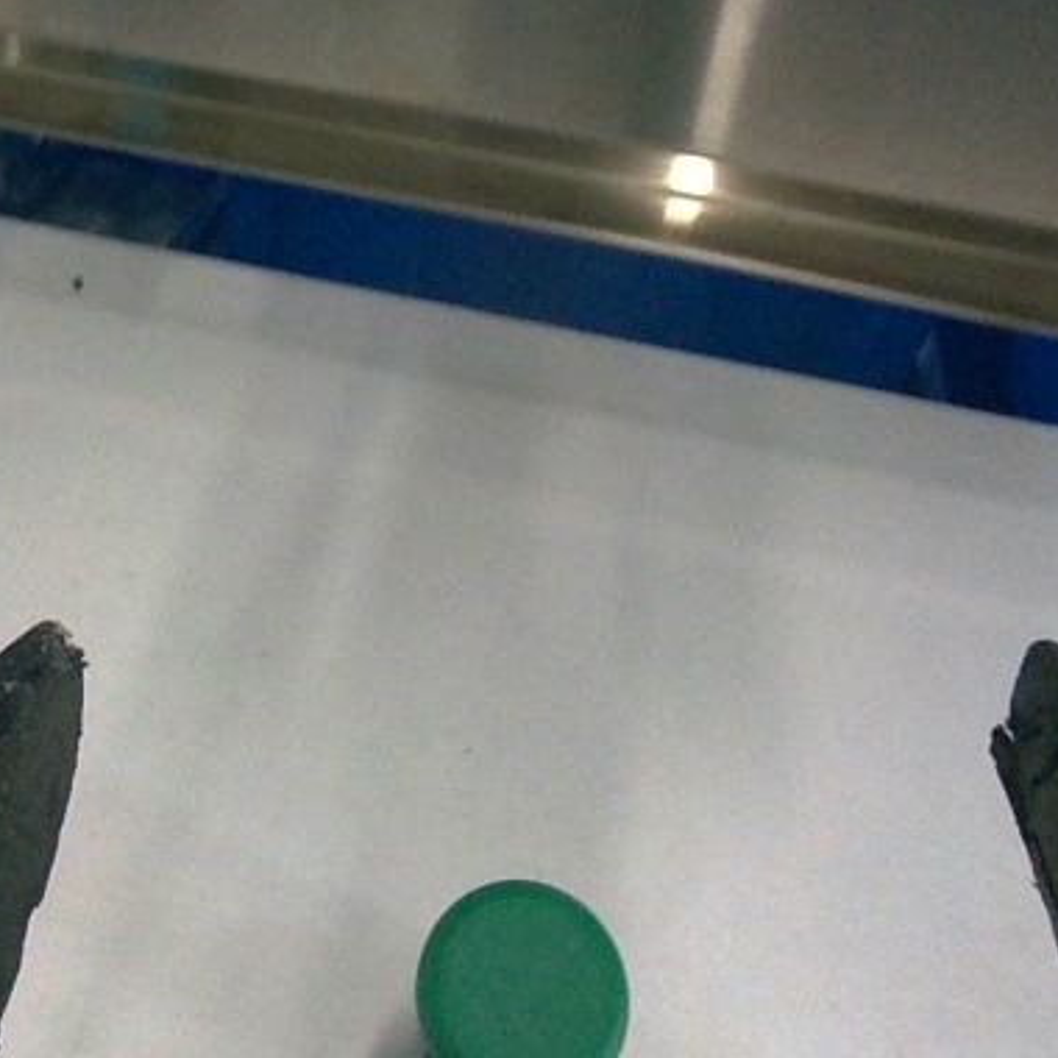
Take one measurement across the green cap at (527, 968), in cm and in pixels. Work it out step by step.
True size: about 3.6 cm
Opposite edges: (419, 968), (625, 968)
Size in pixels = 625 - 419 = 206 px
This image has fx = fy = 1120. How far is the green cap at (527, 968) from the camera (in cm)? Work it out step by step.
Distance from the camera = focal length * true size / size in pixels = 1120 * 3.6 / 206 = 19.6 cm
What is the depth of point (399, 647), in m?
0.31
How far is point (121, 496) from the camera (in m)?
0.34
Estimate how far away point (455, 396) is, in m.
0.37
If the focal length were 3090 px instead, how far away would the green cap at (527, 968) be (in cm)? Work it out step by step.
Distance from the camera = focal length * true size / size in pixels = 3090 * 3.6 / 206 = 54.0 cm
